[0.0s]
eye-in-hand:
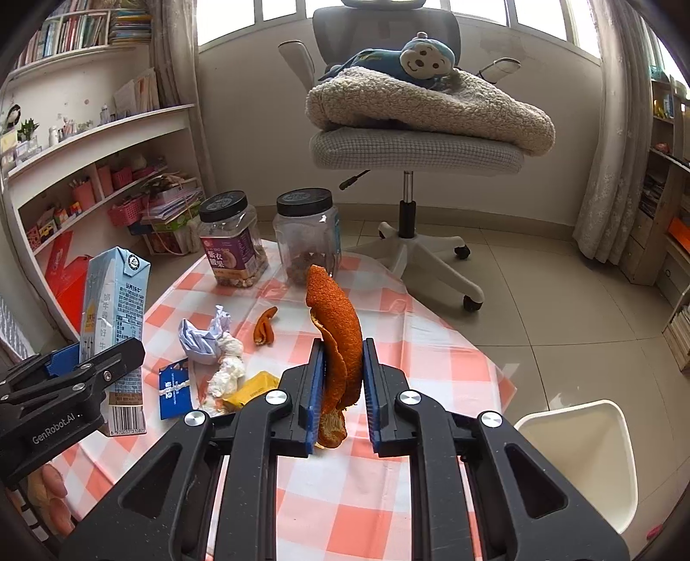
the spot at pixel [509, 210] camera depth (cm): 112.6
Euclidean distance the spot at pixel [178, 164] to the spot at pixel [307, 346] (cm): 137.8
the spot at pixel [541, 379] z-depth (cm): 52.7
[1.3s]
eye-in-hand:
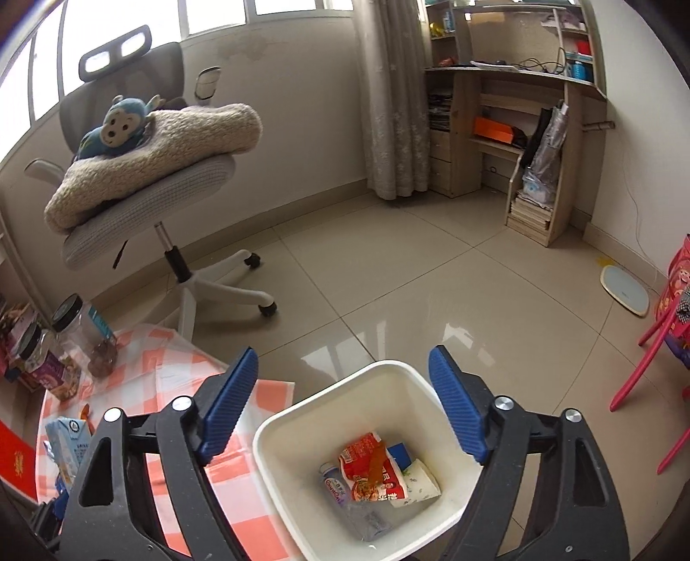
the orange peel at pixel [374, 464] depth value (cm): 35.6
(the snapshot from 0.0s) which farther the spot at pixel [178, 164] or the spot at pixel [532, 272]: spot at pixel [178, 164]
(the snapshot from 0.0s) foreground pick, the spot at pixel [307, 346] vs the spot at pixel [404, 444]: spot at pixel [404, 444]
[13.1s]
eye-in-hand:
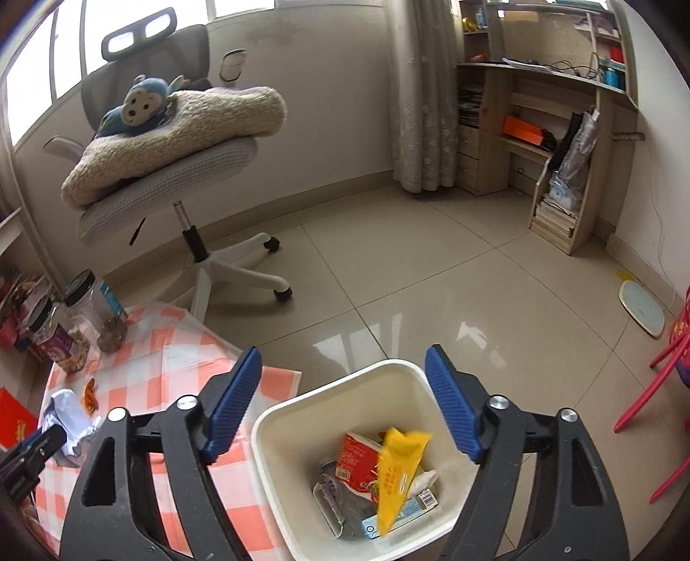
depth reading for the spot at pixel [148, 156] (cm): 36.3
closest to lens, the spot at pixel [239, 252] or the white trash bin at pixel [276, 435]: white trash bin at pixel [276, 435]
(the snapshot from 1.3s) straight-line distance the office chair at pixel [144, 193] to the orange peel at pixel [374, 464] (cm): 64.4
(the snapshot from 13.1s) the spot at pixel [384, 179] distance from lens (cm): 138.2
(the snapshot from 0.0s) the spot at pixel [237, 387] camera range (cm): 31.0
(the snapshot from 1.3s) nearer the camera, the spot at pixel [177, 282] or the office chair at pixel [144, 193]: office chair at pixel [144, 193]
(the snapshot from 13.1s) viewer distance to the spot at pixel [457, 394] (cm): 8.1
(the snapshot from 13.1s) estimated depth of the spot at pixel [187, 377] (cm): 33.2
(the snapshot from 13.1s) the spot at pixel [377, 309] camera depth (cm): 75.0
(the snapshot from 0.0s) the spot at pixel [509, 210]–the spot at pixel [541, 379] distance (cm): 91.5
